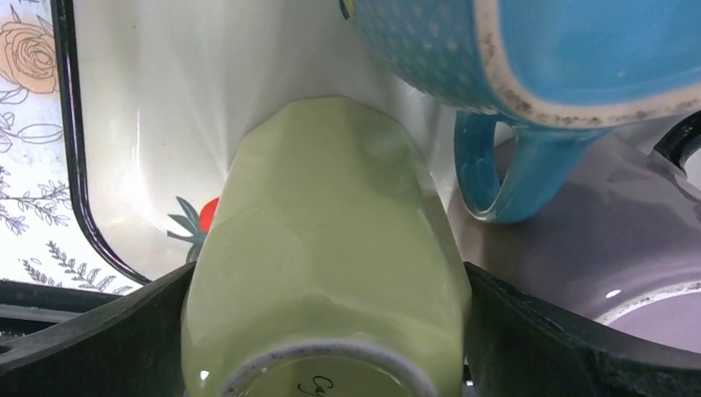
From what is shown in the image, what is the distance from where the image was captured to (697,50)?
0.213 feet

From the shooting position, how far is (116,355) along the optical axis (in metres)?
0.09

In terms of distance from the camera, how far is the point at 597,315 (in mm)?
112

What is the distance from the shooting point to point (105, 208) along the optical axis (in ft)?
0.59

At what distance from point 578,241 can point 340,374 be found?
0.08 metres

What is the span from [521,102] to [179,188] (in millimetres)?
154

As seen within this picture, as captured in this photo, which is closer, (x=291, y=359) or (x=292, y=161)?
(x=291, y=359)

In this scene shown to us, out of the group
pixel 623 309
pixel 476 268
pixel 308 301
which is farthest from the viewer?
pixel 476 268

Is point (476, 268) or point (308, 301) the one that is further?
point (476, 268)

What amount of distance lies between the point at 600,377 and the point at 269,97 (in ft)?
0.46

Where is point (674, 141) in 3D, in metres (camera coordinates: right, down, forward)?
(0.123, -0.021, 0.171)

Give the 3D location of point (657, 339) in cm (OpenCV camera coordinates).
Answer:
(8.3, 3.8, 11.8)

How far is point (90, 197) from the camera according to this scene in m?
0.17

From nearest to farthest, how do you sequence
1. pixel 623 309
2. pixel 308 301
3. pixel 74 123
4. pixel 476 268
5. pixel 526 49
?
1. pixel 526 49
2. pixel 308 301
3. pixel 623 309
4. pixel 476 268
5. pixel 74 123

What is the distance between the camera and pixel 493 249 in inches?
5.80

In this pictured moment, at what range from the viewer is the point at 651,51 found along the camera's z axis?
0.212ft

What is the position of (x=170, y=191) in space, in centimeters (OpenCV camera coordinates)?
(-7.8, -0.3, 18.5)

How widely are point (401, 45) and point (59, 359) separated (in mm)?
85

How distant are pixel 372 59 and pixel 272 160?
0.06m

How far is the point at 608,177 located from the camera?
0.14m

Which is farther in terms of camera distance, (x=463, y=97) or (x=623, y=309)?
(x=623, y=309)

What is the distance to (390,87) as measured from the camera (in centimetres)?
16.9

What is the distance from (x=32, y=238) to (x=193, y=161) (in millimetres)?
95
